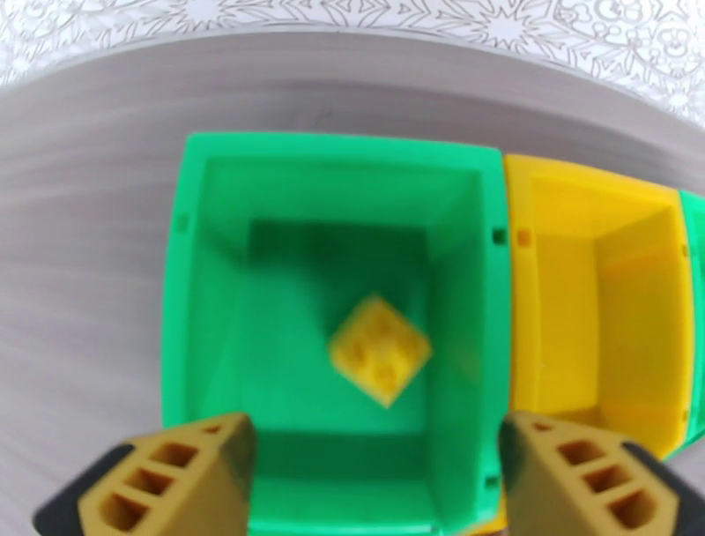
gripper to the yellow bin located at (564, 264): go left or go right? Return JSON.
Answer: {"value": "right"}
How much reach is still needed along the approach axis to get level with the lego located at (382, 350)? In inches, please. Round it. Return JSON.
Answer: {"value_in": 2}
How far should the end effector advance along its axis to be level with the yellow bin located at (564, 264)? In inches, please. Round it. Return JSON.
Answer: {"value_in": 5}
